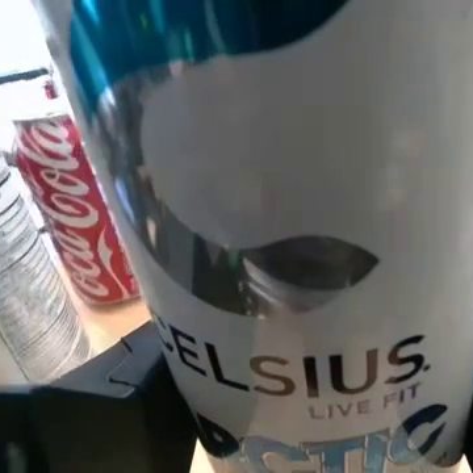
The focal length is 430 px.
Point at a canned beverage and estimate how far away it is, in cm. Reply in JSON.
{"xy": [305, 126], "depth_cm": 4.2}
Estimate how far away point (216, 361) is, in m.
0.059
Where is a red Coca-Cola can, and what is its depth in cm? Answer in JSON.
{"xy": [51, 162], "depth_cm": 22.1}
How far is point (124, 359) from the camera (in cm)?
6.7
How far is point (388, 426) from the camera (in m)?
0.064
